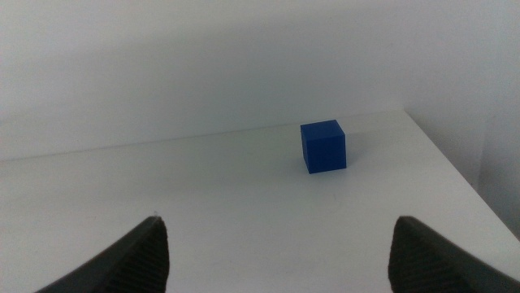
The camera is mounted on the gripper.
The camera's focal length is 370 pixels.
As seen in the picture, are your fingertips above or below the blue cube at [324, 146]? below
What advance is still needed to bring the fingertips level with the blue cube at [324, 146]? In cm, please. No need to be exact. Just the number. 34
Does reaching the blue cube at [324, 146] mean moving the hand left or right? right
